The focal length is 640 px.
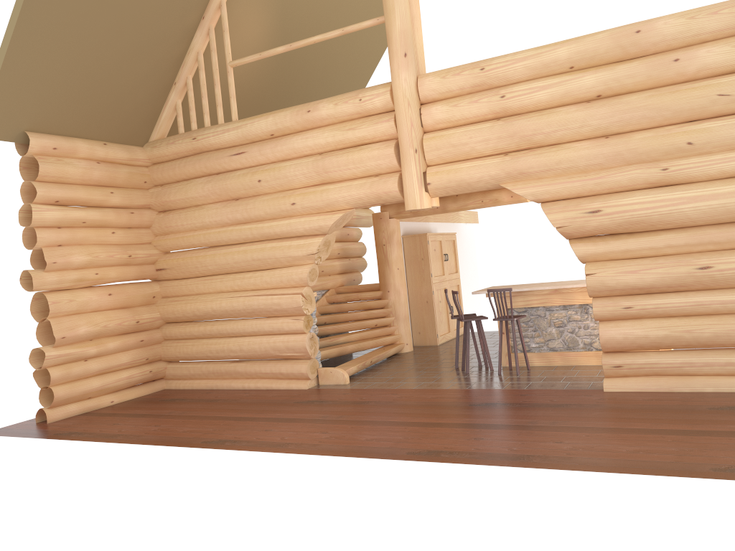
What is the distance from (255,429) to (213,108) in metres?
7.00

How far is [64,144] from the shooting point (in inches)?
392

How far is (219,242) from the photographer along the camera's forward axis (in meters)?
10.9

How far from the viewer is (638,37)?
25.2 ft

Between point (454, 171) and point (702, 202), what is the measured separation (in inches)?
122

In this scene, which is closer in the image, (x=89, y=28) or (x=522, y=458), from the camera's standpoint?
(x=522, y=458)

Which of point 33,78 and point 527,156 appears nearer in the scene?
point 527,156

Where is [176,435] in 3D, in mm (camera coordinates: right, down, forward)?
(-2389, 2003, 7949)

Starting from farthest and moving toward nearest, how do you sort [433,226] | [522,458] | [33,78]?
[433,226], [33,78], [522,458]

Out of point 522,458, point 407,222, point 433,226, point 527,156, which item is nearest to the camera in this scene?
point 522,458

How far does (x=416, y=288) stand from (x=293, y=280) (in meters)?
4.13

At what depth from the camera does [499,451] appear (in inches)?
238

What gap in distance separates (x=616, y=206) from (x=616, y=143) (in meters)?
0.78

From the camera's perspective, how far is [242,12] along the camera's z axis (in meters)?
11.4

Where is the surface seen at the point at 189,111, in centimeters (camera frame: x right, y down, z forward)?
(-333, -306, 1188)

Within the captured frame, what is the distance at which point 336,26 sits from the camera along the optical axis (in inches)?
542

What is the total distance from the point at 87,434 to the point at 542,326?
6828 millimetres

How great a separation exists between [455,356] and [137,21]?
24.4 feet

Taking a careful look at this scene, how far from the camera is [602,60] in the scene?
26.1ft

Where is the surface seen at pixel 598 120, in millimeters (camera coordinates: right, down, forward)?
(2879, -1924, 7917)

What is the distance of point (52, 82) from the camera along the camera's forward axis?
369 inches

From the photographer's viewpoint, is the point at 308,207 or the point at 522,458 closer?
the point at 522,458

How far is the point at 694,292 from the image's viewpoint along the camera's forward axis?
25.0 ft
